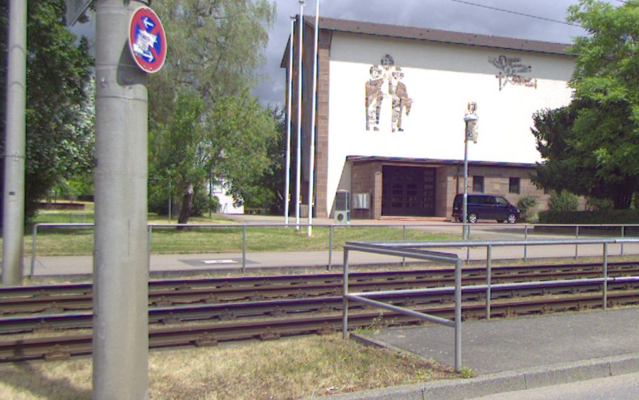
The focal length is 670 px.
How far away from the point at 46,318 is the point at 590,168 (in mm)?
24640

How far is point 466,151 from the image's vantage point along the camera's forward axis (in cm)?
5574

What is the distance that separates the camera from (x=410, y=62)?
54.5 m

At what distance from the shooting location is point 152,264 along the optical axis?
13.7 m

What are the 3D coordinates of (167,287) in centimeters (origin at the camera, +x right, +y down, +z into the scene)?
(-231, 129, 1058)

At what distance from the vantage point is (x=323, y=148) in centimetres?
5295

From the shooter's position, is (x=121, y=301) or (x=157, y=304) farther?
(x=121, y=301)

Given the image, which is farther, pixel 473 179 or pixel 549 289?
pixel 473 179

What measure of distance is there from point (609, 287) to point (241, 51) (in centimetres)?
2309

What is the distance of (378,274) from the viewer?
46.5 ft

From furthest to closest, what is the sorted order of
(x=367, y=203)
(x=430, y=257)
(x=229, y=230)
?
(x=367, y=203) → (x=229, y=230) → (x=430, y=257)

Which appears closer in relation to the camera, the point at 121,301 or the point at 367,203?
the point at 121,301

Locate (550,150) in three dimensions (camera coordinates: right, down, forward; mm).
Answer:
(11124, -2283, 31567)

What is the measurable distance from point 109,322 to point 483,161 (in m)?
43.4

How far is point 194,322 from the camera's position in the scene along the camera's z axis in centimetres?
764

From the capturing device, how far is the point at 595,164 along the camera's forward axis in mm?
27453

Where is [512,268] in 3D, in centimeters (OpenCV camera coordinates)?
(406, 137, 1381)

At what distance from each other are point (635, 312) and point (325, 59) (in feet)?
153

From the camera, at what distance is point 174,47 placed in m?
30.2

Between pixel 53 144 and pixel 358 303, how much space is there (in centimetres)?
1335

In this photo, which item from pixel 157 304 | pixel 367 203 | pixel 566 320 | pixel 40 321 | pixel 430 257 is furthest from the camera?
pixel 367 203

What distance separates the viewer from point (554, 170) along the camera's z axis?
29695mm

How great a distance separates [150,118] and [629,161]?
18.1 m
